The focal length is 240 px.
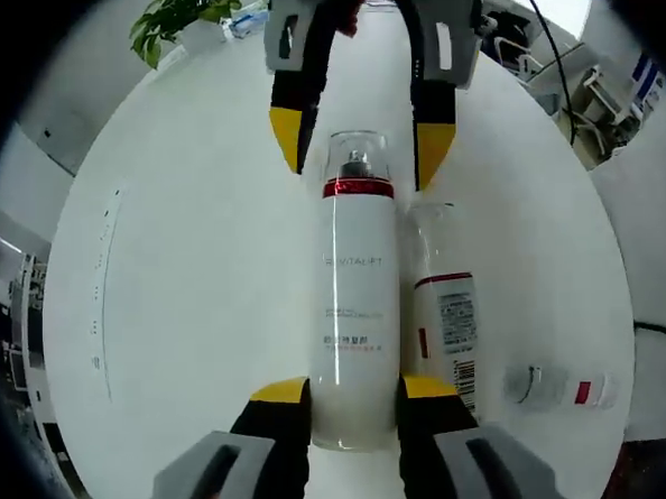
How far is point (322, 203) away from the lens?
0.378 ft

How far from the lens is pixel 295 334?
131 millimetres

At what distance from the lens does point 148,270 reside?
16.8 cm

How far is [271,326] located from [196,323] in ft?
0.20

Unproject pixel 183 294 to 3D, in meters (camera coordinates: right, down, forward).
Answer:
(-0.115, 0.031, 0.153)

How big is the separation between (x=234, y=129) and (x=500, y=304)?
0.28 meters

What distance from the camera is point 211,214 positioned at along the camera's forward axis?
0.17 meters

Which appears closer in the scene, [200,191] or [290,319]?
[290,319]

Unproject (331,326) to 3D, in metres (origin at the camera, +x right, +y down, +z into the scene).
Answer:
(-0.001, 0.031, 0.092)

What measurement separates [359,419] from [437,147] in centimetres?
13.4

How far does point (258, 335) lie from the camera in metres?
0.13

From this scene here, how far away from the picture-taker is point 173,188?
197 mm

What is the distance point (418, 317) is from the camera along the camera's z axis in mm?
103

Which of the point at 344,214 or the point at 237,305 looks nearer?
the point at 344,214

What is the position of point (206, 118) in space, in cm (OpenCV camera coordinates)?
(-16.1, -16.8, 23.5)

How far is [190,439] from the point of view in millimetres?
112

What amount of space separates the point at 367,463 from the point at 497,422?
8.6 cm

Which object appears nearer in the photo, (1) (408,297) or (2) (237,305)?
(1) (408,297)

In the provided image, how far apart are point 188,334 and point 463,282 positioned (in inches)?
7.03

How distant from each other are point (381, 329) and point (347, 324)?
1.4 cm

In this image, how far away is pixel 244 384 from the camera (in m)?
0.12
